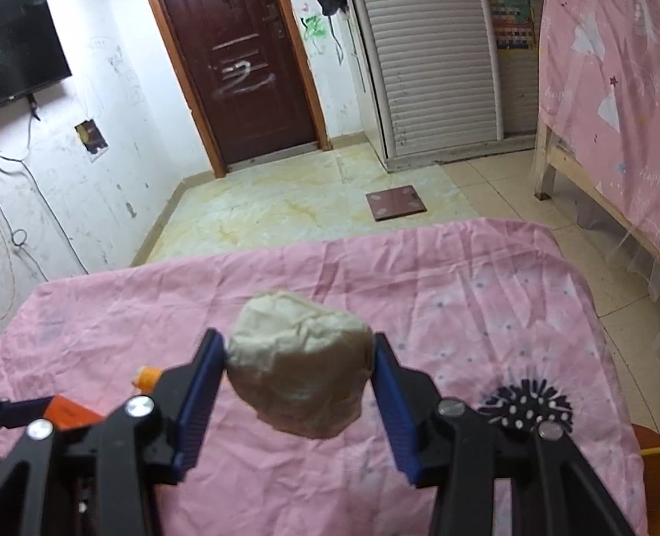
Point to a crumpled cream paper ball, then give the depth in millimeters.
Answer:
[300,377], 105 millimeters

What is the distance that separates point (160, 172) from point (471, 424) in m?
2.534

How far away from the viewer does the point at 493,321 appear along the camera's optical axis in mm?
192

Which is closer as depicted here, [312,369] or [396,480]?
[312,369]

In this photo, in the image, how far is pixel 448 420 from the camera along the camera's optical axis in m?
0.074

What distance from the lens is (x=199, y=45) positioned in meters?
1.945

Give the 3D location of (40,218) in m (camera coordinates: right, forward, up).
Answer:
(-1.154, 1.045, 0.193)

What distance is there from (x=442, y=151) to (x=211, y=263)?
1919 millimetres

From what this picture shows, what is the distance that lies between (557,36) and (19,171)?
7.264 ft

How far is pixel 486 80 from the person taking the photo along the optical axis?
164.6 cm

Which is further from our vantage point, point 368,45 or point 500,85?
point 500,85

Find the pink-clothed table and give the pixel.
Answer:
[460, 286]

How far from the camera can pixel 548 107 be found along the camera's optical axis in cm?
117.8

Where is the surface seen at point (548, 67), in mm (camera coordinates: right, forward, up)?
(942, 1079, 815)

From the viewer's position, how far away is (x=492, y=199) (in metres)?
1.584

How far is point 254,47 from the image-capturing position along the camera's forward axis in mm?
2031

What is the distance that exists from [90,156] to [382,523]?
1918mm

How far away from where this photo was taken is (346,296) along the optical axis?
0.233 metres

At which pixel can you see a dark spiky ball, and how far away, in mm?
(525, 406), 150 mm

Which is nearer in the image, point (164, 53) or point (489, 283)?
point (489, 283)
